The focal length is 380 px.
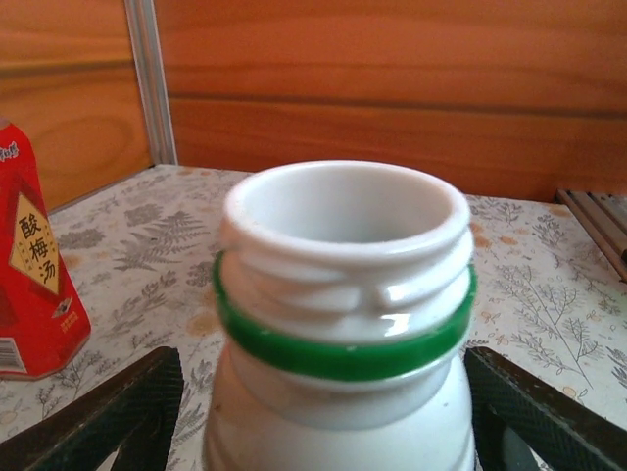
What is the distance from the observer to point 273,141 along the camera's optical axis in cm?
70.8

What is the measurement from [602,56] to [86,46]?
0.764 metres

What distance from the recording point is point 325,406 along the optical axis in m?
0.064

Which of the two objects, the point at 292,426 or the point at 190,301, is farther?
the point at 190,301

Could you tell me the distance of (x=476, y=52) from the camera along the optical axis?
0.558m

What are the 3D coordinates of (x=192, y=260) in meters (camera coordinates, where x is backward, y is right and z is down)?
(-0.422, -0.134, 0.028)

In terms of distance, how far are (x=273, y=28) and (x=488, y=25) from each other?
32.8 centimetres

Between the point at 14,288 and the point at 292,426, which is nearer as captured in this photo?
the point at 292,426

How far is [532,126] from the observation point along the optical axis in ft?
1.913

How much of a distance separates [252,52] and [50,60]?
11.83 inches

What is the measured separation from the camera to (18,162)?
0.753 feet

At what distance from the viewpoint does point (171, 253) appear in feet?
1.426

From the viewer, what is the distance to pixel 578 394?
264 mm

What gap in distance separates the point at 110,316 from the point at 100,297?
36 mm

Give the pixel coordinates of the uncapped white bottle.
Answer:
(343,294)

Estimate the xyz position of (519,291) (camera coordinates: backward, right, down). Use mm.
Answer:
(-373, 202, 56)

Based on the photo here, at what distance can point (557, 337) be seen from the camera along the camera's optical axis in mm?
315

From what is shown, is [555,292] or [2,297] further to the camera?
[555,292]
